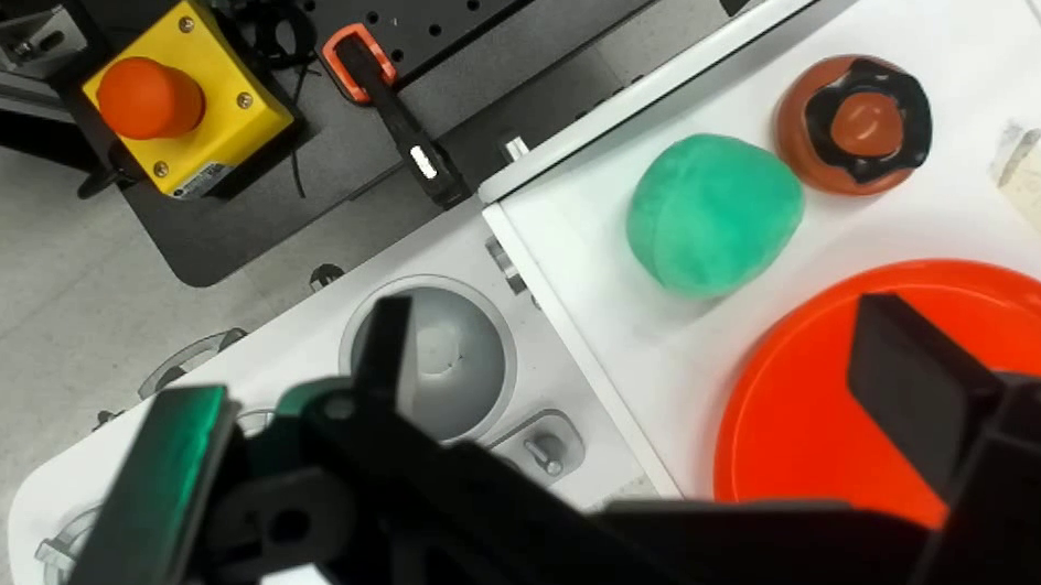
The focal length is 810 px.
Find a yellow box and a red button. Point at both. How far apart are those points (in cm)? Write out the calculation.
Yellow box: pixel (223, 132), depth ≈ 41.1 cm
Red button: pixel (148, 99), depth ≈ 36.7 cm
Offset across the image ≈ 2.2 cm
Depth offset = 41.1 - 36.7 = 4.4 cm
Distance = sqrt(offset across the image^2 + depth offset^2) = sqrt(2.2^2 + 4.4^2) = 4.9 cm
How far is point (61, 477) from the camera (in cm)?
76.5
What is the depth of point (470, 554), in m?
0.084
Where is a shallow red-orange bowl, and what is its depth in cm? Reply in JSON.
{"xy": [813, 425], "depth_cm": 35.4}
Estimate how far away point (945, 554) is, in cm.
7.9
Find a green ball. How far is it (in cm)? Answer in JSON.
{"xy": [716, 213], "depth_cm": 29.8}
